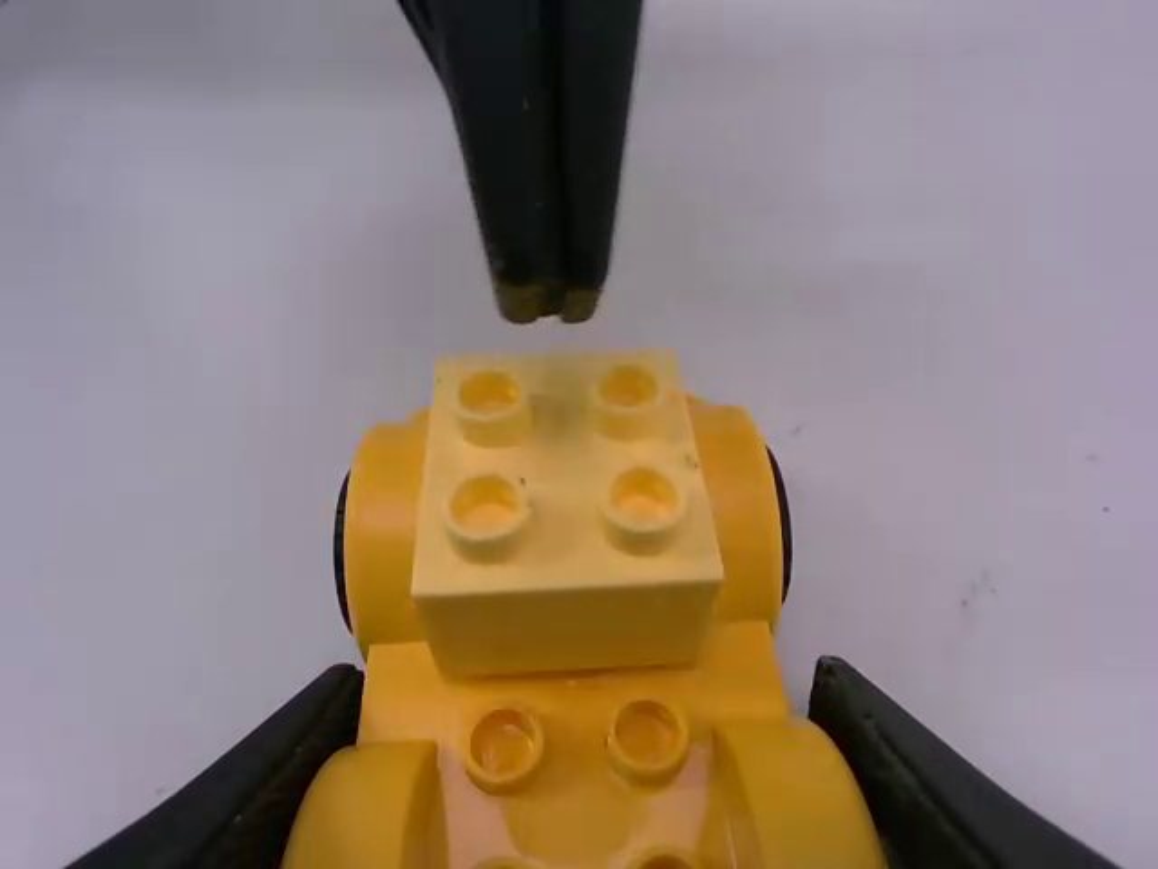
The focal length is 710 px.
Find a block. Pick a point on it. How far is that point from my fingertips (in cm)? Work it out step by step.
Where the fingertips would meet: pixel (586, 703), depth ≈ 9.5 cm
Block: pixel (569, 551), depth ≈ 7.2 cm
Forward = object depth - fingertip depth = 7.2 - 9.5 = -2.3 cm
Right of the fingertips ≈ -0.2 cm
Down from the fingertips ≈ -2.4 cm
Straight-line distance = √(forward² + right² + down²) = √((-2.3)² + (-0.2)² + (-2.4)²) = 3.3 cm
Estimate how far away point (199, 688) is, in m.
0.11
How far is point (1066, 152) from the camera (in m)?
0.20
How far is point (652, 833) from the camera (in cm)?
7.4
